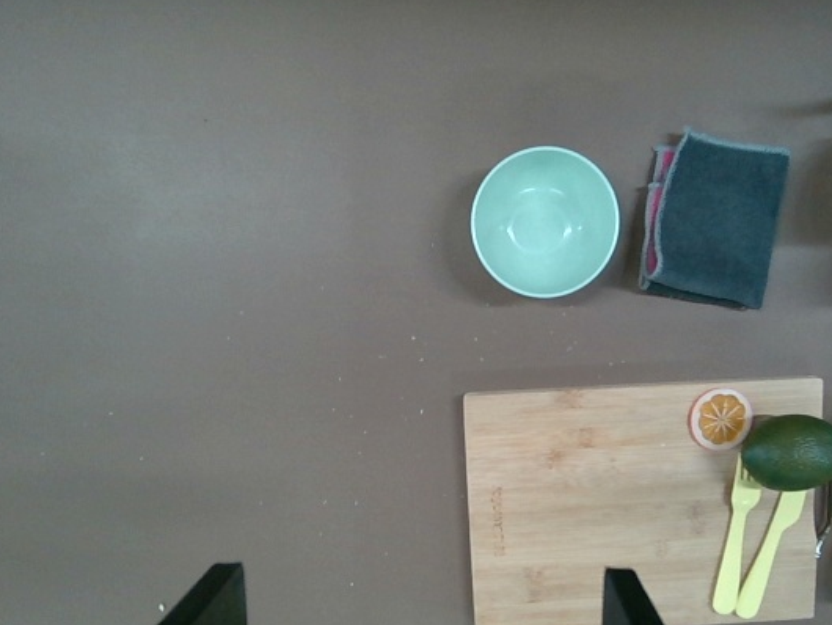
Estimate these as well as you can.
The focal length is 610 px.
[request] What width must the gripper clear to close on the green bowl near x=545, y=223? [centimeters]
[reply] The green bowl near x=545, y=223: about 11.8 centimeters.
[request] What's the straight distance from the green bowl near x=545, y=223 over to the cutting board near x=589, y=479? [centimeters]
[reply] Roughly 23.5 centimeters in a straight line.
